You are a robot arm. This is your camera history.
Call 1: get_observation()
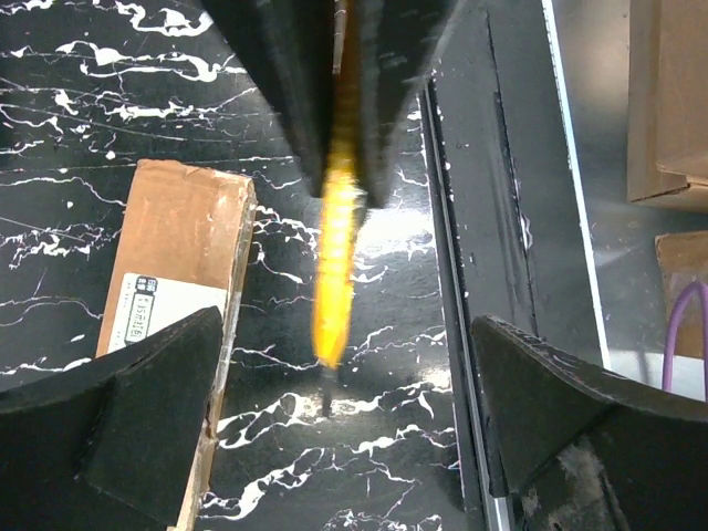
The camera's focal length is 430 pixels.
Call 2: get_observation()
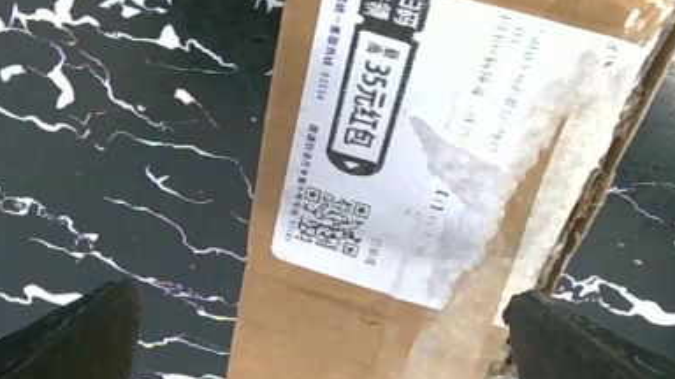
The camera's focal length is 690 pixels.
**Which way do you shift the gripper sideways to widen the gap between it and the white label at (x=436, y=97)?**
left

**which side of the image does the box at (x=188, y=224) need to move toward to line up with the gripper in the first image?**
right

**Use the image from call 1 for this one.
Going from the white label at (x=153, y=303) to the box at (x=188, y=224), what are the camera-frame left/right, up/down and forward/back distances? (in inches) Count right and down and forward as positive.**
(0.8, -2.0, 0.2)

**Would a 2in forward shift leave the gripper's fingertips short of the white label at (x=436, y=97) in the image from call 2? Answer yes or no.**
No.

